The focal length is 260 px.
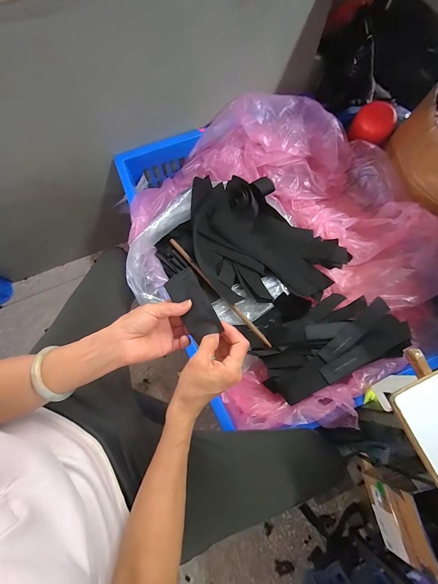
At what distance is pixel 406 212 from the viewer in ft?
1.948

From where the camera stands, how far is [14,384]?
1.013 ft

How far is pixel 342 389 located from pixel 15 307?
3.833 feet

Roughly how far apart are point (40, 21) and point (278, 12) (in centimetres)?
49.8

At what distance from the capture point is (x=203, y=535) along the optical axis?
15.46 inches

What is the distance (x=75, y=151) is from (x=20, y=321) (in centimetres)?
73.4

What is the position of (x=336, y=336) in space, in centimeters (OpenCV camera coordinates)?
(26.3, 9.8, 57.4)

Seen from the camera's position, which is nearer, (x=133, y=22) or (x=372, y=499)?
(x=133, y=22)

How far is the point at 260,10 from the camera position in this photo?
0.576 metres

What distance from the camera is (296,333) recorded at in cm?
60.7

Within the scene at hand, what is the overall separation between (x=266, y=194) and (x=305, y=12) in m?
0.418

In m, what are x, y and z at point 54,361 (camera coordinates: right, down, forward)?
(-0.203, 0.086, 0.319)

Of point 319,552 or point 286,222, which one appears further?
point 319,552

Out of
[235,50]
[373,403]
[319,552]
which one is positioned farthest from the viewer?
[319,552]

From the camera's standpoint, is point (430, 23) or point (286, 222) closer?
point (286, 222)

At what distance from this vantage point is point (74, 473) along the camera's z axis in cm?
32.1

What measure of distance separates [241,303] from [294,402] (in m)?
0.244

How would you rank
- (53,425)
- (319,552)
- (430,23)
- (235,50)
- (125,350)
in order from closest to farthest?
(125,350) → (53,425) → (235,50) → (319,552) → (430,23)

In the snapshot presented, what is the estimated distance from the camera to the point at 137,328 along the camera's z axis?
1.082 feet

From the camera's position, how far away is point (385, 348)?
0.535 meters

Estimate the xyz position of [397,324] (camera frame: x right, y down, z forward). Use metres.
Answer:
(0.378, 0.068, 0.545)

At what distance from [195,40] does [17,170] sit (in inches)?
20.57

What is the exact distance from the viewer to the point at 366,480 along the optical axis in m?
0.711
